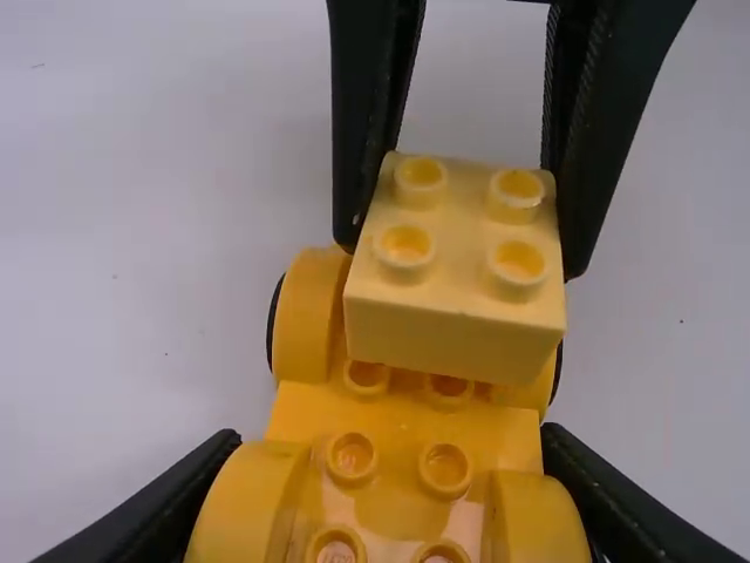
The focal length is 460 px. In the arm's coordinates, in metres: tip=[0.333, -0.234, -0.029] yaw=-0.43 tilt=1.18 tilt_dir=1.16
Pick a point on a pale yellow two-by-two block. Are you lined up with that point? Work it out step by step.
Pale yellow two-by-two block: pixel (457, 229)
Going straight down, the gripper lands at: (387, 452)
Offset right in the image ≈ 0.015 m
Offset up in the image ≈ 0.020 m
Image right, in the arm's axes = (cos(yaw), sin(yaw)) = (cos(-0.43), sin(-0.43)) = (0.909, -0.417)
Image up, in the arm's axes = (-sin(yaw), cos(yaw)) = (0.417, 0.909)
Move = offset right × image right + offset up × image up = 0.015 × (0.909, -0.417) + 0.020 × (0.417, 0.909) = (0.022, 0.012) m
New position = tip + move = (0.333, -0.234) + (0.022, 0.012) = (0.355, -0.222) m
Distance to move = √(0.022² + 0.012²) = 0.025 m
Lined up (within 0.02 m)? 0.025 ≥ 0.02, so no
